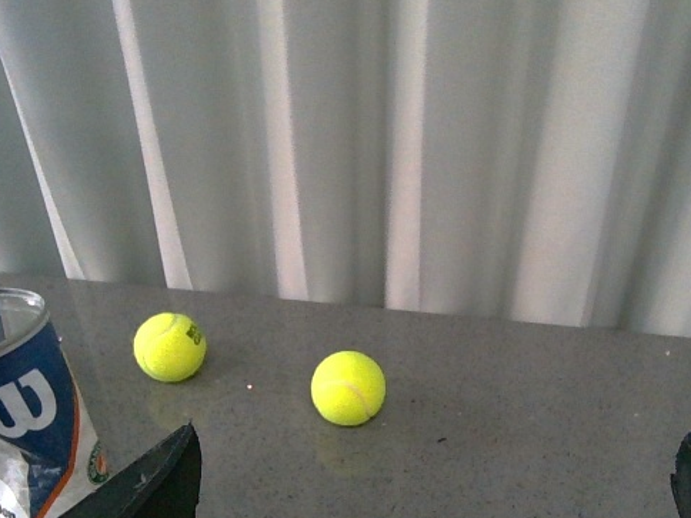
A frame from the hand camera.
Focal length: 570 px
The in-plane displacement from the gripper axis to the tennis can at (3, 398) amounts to 19 cm to the left and 10 cm down.
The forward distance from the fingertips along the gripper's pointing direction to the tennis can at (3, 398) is 13 cm.
